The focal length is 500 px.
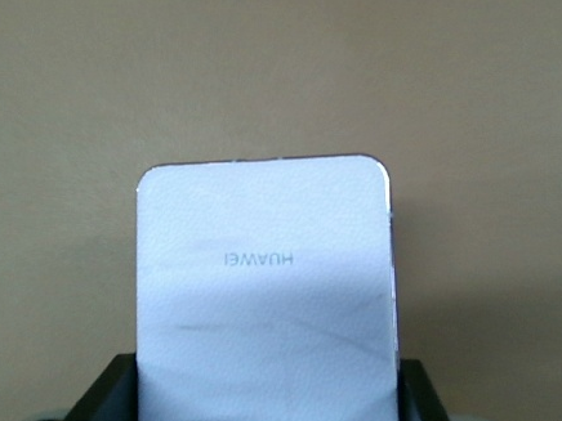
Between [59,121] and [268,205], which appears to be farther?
[59,121]

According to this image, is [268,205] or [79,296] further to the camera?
[79,296]

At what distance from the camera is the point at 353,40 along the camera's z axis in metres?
0.23

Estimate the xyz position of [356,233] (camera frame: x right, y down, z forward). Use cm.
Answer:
(2.2, 0.7, 14.2)

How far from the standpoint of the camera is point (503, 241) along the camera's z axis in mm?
224

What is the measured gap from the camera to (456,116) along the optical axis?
22.9cm

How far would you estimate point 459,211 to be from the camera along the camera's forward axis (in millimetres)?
226

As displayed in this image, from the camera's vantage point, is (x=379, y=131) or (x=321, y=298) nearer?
(x=321, y=298)

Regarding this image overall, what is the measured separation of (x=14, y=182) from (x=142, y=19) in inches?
3.82

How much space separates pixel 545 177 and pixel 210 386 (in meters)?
0.18

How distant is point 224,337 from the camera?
0.14m

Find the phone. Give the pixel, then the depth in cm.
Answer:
(264,309), 14.0 cm

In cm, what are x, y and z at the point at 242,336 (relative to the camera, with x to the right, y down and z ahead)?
(-1.0, 3.5, 14.0)

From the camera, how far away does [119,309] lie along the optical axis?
0.754 ft

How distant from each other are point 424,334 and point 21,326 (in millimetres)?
182

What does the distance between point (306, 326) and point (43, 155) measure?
0.16 meters

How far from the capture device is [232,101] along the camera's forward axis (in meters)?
0.23

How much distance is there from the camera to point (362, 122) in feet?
0.76
